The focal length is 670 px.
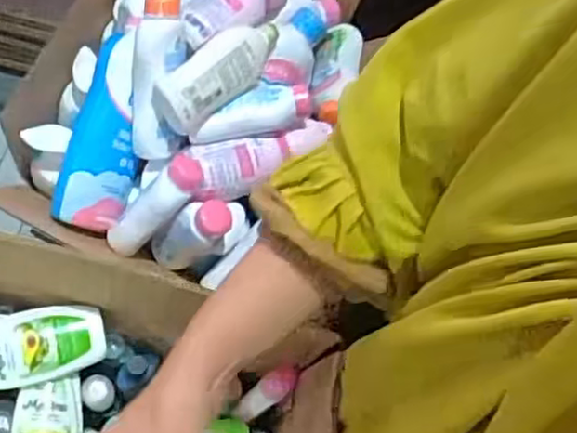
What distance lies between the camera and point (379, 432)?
0.453m

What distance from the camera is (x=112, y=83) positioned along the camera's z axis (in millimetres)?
635

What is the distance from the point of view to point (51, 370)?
611 mm

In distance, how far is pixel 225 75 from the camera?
0.629 m

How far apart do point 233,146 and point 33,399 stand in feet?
1.030

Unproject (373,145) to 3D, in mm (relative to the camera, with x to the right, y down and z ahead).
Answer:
(47, -43, 429)

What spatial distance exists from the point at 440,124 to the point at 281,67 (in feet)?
1.072

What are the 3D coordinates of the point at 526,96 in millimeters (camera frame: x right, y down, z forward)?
(95, -51, 314)

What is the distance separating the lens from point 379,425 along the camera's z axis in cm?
45.4

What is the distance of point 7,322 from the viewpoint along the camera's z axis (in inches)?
24.27

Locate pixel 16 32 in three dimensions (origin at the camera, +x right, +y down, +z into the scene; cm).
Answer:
(-49.7, -34.0, 115.8)

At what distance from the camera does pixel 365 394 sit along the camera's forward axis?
476 mm

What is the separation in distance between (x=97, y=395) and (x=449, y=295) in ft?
1.404

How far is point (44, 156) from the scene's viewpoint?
669 mm

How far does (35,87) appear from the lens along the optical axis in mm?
709
